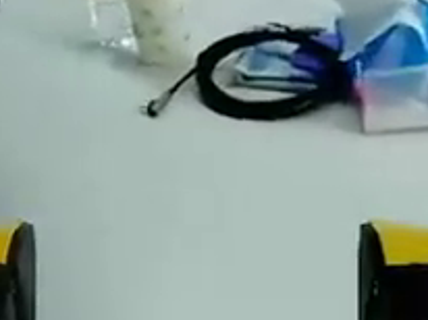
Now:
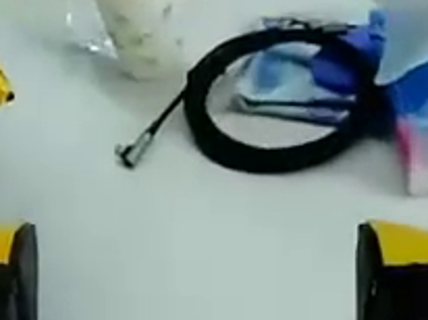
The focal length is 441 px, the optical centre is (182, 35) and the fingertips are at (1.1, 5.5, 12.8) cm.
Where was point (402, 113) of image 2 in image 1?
[357, 75]
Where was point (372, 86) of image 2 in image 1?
[337, 63]
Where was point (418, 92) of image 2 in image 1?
[368, 56]
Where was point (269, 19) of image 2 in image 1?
[258, 26]
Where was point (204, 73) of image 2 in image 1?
[210, 56]
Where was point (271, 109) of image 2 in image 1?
[261, 82]
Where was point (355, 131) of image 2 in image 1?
[326, 97]
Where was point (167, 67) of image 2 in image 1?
[175, 56]
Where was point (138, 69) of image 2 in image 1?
[153, 55]
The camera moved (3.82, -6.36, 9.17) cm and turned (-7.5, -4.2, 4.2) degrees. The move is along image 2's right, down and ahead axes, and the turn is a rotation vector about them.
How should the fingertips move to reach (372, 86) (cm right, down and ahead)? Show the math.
In image 1: (337, 63)
Lens distortion: large, but it has little effect on this depth
Without the rotation = (337, 63) rotated by (7.5, 4.2, -4.2) degrees = (374, -8)
Parallax in y = -8 - 86 = -94 px
Pixels from centre = -8 - 35 = -43 px
Depth = (focal length * move down - pixels from centre * move ahead) / parallax = (441 * (-6.36) - (-43) * 9.17) / (-94) = (-2804.76 - (-394.31)) / (-94) = -2410.45 / (-94) = 25.6 cm
Right of the camera ~ 11.9 cm
Down from the camera ~ 3.2 cm
Offset = (right, down, depth) - fingertips = (11.9, 3.2, 25.6) - (1.1, 5.5, 12.8) = (10.8, -2.3, 12.8) cm
Between the fingers? no
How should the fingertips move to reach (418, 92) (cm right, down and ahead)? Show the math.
In image 1: (368, 56)
Lens distortion: large, but it has little effect on this depth
Without the rotation = (368, 56) rotated by (7.5, 4.2, -4.2) degrees = (407, -18)
Parallax in y = -18 - 92 = -110 px
Pixels from centre = -18 - 35 = -53 px
Depth = (focal length * move down - pixels from centre * move ahead) / parallax = (441 * (-6.36) - (-53) * 9.17) / (-110) = (-2804.76 - (-486.01)) / (-110) = -2318.75 / (-110) = 21.1 cm
Right of the camera ~ 12.7 cm
Down from the camera ~ 3.0 cm
Offset = (right, down, depth) - fingertips = (12.7, 3.0, 21.1) - (1.1, 5.5, 12.8) = (11.6, -2.5, 8.3) cm
Between the fingers? no
